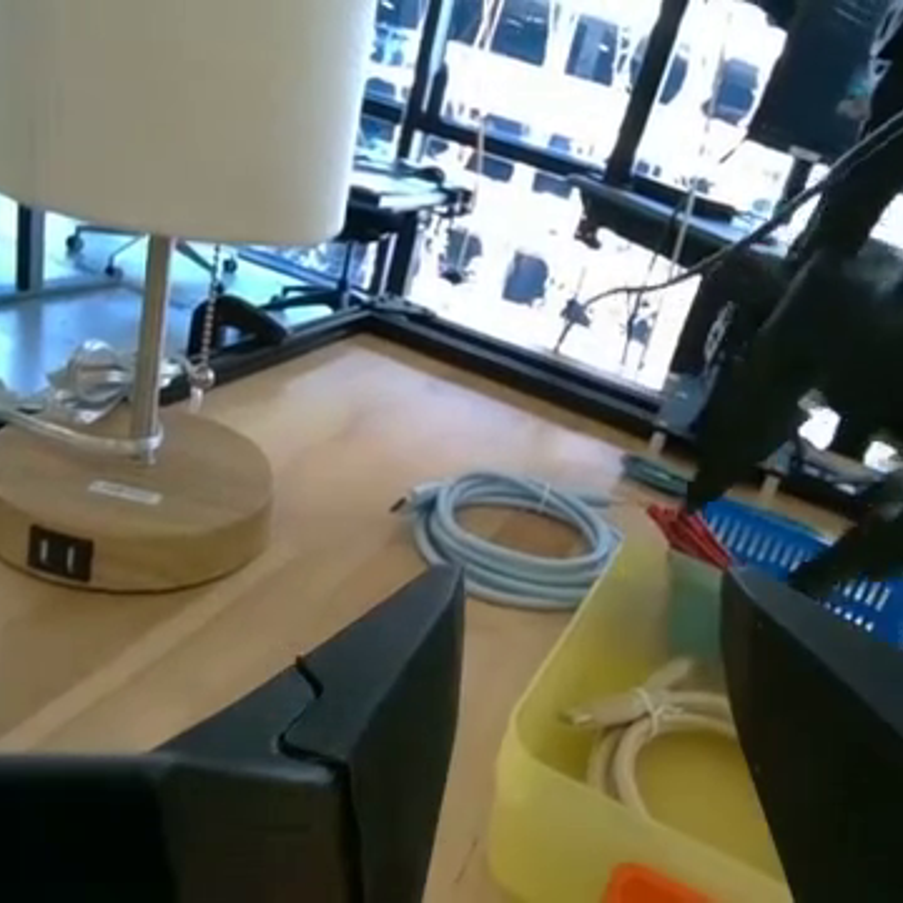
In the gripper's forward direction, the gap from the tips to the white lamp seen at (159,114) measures 9 in.
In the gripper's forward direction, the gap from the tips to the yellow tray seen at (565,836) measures 4 in.
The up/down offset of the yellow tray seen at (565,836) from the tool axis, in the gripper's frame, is 6 in down.
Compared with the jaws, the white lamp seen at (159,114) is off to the left.
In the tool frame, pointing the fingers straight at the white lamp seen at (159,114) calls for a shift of 5 in left and 3 in up.
